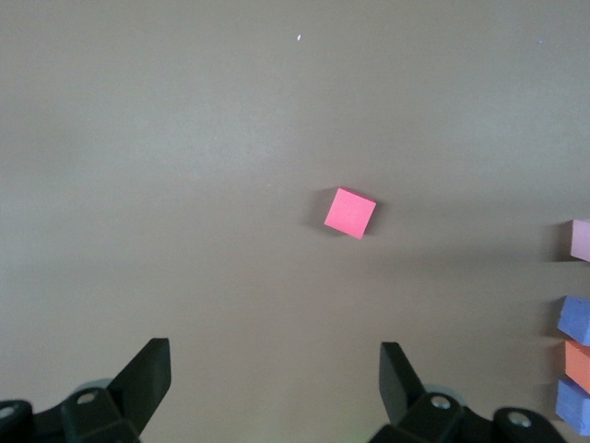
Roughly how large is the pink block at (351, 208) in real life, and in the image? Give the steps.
True size ≈ 6.0 cm
Edge pixels: (342, 232), (357, 195)
Size in pixels = sqrt((357 - 342)^2 + (232 - 195)^2) = 40 px
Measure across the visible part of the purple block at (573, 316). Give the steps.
True size ≈ 6.5 cm
Edge pixels: (573, 296), (573, 338)
Size in pixels = 338 - 296 = 42 px
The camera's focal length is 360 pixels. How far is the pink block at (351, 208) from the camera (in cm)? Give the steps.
Distance from the camera = focal length * true size / size in pixels = 360 * 6.0 / 40 = 54.0 cm
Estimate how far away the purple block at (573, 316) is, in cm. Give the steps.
Distance from the camera = focal length * true size / size in pixels = 360 * 6.5 / 42 = 55.7 cm
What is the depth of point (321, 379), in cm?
65.2
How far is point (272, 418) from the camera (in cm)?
67.4
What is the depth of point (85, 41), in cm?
59.1
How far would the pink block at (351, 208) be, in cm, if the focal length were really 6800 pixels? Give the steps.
Distance from the camera = focal length * true size / size in pixels = 6800 * 6.0 / 40 = 1020.0 cm
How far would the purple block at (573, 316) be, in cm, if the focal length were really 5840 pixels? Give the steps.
Distance from the camera = focal length * true size / size in pixels = 5840 * 6.5 / 42 = 903.8 cm
